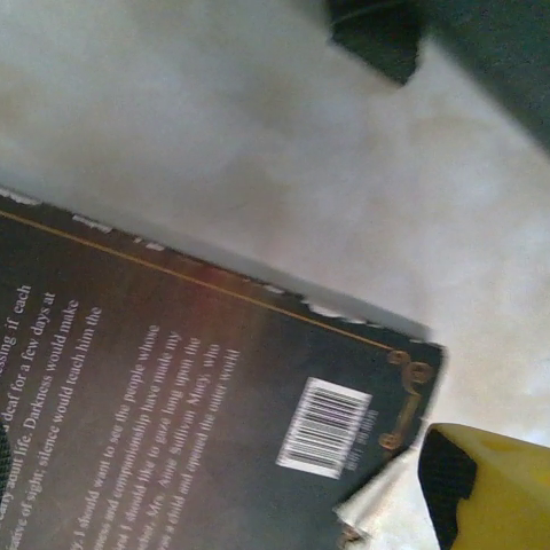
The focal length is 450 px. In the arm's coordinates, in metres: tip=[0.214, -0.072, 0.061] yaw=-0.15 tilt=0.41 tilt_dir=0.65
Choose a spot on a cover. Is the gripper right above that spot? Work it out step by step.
Cover: pixel (148, 390)
Spot straight below the gripper: (174, 374)
Error right in the picture ≈ -0.007 m
Error up in the picture ≈ -0.005 m
Picture right, in the arm's axes = (cos(yaw), sin(yaw)) = (cos(-0.15), sin(-0.15)) = (0.989, -0.149)
Picture up, in the arm's axes = (-sin(yaw), cos(yaw)) = (0.149, 0.989)
Move = error right * picture right + error up * picture up = -0.007 * (0.989, -0.149) + (-0.005) * (0.149, 0.989) = (-0.008, -0.004) m
Target = tip + move = (0.214, -0.072) + (-0.008, -0.004) = (0.206, -0.076) m
Length of the move = sqrt((-0.008)^2 + (-0.004)^2) = 0.009 m
Lined up (within 0.02 m)? 0.009 < 0.02, so yes
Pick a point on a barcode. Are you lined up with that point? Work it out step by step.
Barcode: pixel (322, 426)
Spot straight below the gripper: (174, 374)
Error right in the picture ≈ 0.049 m
Error up in the picture ≈ -0.023 m
Picture right, in the arm's axes = (cos(yaw), sin(yaw)) = (cos(-0.15), sin(-0.15)) = (0.989, -0.149)
Picture up, in the arm's axes = (-sin(yaw), cos(yaw)) = (0.149, 0.989)
Move = error right * picture right + error up * picture up = 0.049 * (0.989, -0.149) + (-0.023) * (0.149, 0.989) = (0.045, -0.030) m
Target = tip + move = (0.214, -0.072) + (0.045, -0.030) = (0.259, -0.102) m
Length of the move = sqrt(0.045^2 + (-0.030)^2) = 0.054 m
Lined up (within 0.02 m)? 0.054 >= 0.02, so no
